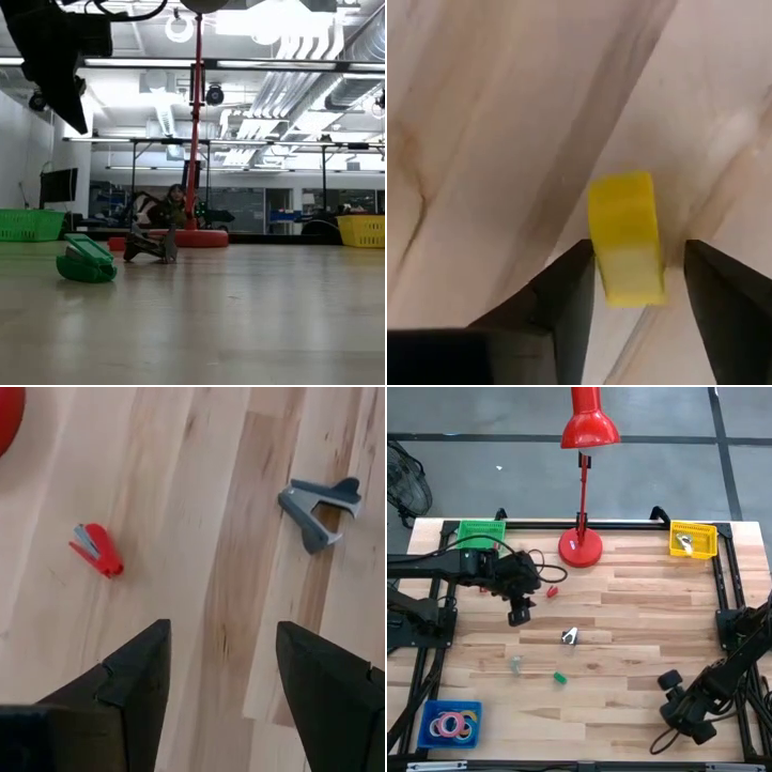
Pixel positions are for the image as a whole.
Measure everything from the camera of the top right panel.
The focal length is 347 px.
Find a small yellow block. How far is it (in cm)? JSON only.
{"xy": [626, 235], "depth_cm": 9.2}
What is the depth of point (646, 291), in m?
0.098
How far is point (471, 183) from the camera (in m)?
0.117
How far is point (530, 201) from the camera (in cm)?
11.6
